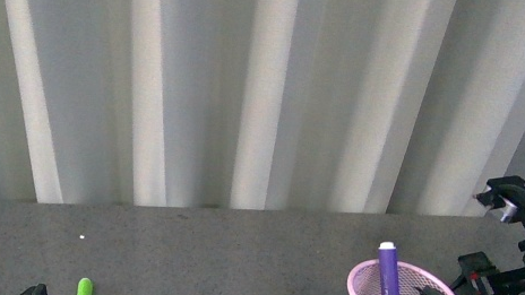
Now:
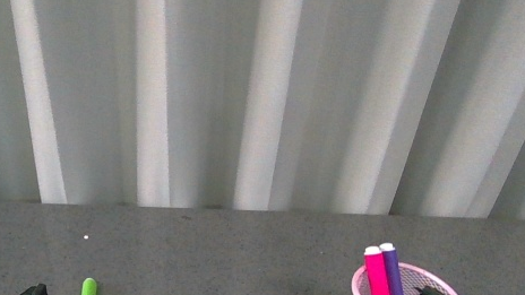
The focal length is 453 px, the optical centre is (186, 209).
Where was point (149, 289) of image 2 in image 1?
[145, 289]
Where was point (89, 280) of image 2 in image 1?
[85, 280]
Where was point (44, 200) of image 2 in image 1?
[40, 200]
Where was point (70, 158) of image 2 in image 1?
[66, 158]
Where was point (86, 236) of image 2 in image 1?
[82, 236]
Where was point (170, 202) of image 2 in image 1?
[166, 202]
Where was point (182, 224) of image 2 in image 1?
[179, 223]
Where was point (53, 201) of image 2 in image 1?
[49, 201]
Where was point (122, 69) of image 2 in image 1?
[118, 68]
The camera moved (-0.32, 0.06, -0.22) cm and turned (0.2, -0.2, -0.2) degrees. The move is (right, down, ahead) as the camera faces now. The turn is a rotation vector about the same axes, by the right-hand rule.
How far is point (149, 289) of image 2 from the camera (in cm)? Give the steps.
Same point in image 1: (145, 289)
Lens distortion: small
Corrected for the turn = (145, 289) rotated by (-0.2, 0.2, 0.2) degrees = (146, 290)
Parallax in x = 146 − 149 = -3 px, too small to triangulate
Depth by eye ≈ 51.4 cm
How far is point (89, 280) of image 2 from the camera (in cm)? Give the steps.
Same point in image 1: (85, 280)
Lens distortion: small
Corrected for the turn = (85, 280) rotated by (-0.2, 0.2, 0.2) degrees = (86, 281)
Parallax in x = 86 − 89 = -3 px, too small to triangulate
Depth by eye ≈ 50.2 cm
